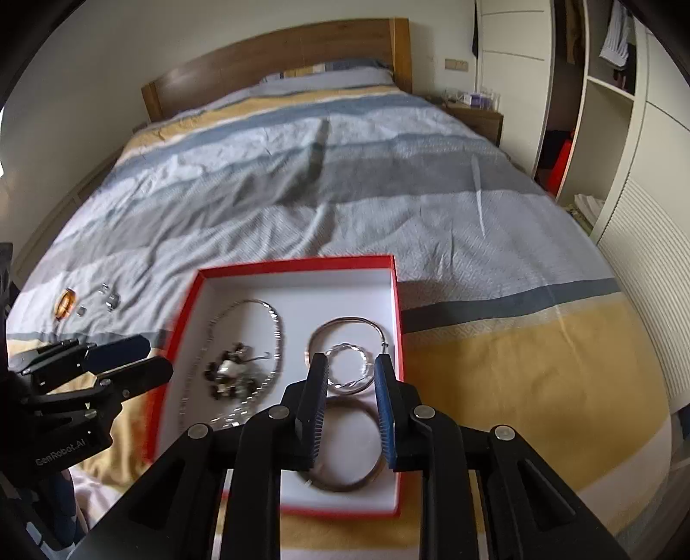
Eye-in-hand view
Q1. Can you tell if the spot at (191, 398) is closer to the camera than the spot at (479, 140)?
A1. yes

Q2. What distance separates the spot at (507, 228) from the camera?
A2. 28.2cm

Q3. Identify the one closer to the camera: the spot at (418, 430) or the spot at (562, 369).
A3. the spot at (418, 430)

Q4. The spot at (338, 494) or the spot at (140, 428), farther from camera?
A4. the spot at (140, 428)

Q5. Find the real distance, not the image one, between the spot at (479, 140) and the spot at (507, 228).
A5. 34.5cm

